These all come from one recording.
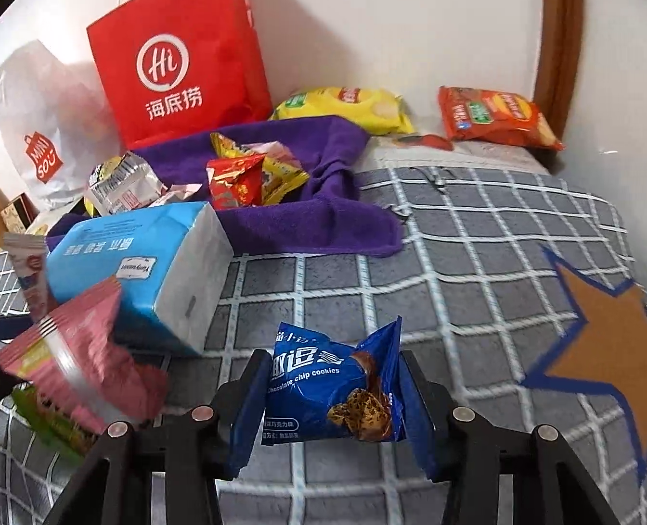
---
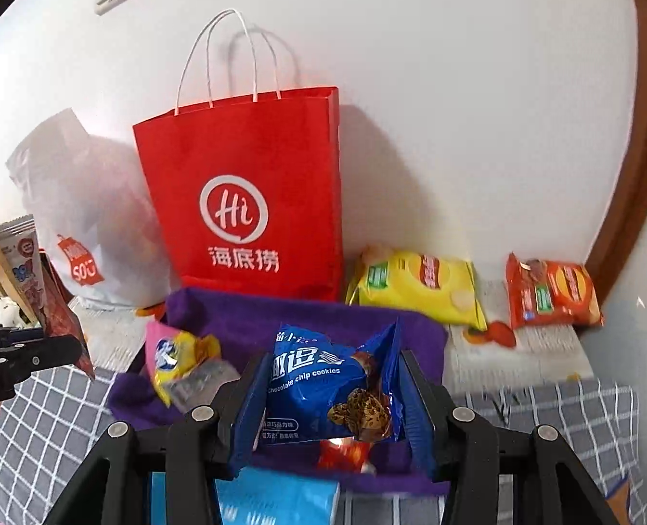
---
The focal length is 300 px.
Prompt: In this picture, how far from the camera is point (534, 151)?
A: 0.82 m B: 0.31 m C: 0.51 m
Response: B

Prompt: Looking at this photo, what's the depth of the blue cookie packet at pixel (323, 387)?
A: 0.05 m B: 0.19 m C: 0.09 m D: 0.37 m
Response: C

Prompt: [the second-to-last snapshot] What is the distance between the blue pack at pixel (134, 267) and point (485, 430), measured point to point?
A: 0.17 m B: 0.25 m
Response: A

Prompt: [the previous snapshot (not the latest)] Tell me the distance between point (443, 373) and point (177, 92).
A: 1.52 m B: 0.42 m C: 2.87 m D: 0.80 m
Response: B

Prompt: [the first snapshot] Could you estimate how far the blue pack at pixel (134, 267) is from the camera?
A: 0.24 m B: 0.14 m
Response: B

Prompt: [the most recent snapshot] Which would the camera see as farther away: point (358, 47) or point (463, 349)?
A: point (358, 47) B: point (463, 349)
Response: B

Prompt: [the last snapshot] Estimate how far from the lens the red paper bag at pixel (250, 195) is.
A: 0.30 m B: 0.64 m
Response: A

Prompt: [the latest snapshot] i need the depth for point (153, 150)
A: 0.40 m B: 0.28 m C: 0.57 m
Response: B

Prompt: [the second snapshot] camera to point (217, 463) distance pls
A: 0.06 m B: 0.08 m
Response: A

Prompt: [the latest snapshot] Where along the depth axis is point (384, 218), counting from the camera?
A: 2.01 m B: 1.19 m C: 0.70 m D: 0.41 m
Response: D

